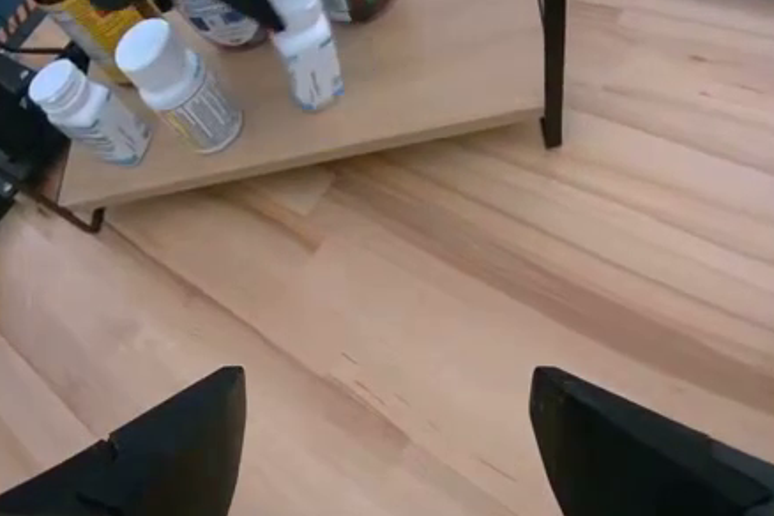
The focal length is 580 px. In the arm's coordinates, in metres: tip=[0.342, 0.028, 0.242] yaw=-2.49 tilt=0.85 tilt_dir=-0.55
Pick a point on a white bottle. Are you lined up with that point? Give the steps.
White bottle: pixel (91, 117)
Where the gripper would land if lowered straight down: (527, 490)
Error right in the picture ~ -0.271 m
Error up in the picture ~ 0.262 m
Picture right, in the arm's axes = (cos(yaw), sin(yaw)) = (cos(-2.49), sin(-2.49)) = (-0.795, -0.606)
Picture up, in the arm's axes = (-sin(yaw), cos(yaw)) = (0.606, -0.795)
Move = error right * picture right + error up * picture up = -0.271 * (-0.795, -0.606) + 0.262 * (0.606, -0.795) = (0.374, -0.044) m
New position = tip + move = (0.342, 0.028) + (0.374, -0.044) = (0.716, -0.016) m
Length of the move = sqrt(0.374**2 + (-0.044)**2) = 0.377 m
Lined up (within 0.02 m)? 0.377 >= 0.02, so no
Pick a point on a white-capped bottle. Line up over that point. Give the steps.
White-capped bottle: pixel (303, 41)
Where the gripper would land if lowered straight down: (527, 490)
Error right in the picture ~ -0.095 m
Error up in the picture ~ 0.268 m
Picture right, in the arm's axes = (cos(yaw), sin(yaw)) = (cos(-2.49), sin(-2.49)) = (-0.795, -0.606)
Picture up, in the arm's axes = (-sin(yaw), cos(yaw)) = (0.606, -0.795)
Move = error right * picture right + error up * picture up = -0.095 * (-0.795, -0.606) + 0.268 * (0.606, -0.795) = (0.238, -0.155) m
New position = tip + move = (0.342, 0.028) + (0.238, -0.155) = (0.580, -0.127) m
Length of the move = sqrt(0.238**2 + (-0.155)**2) = 0.284 m
Lined up before moving (within 0.02 m)? 0.284 >= 0.02, so no
